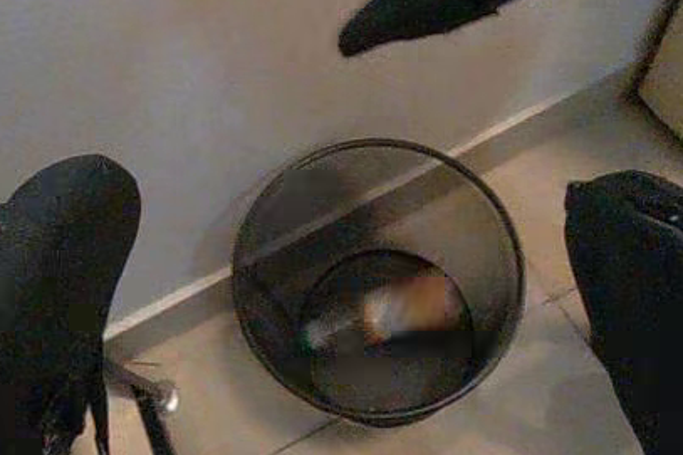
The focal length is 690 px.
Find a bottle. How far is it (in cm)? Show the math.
Pixel: (420, 303)
Edge pixels: (303, 330), (458, 294)
Size in pixels = √((458 − 303)² + (330 − 294)²) = 159 px
Actual size ≈ 19.5 cm
Depth = focal length × actual size ÷ size in pixels = 690 × 19.5 ÷ 159 = 84.6 cm
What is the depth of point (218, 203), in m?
0.700
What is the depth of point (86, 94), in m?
0.494
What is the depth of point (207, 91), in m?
0.553
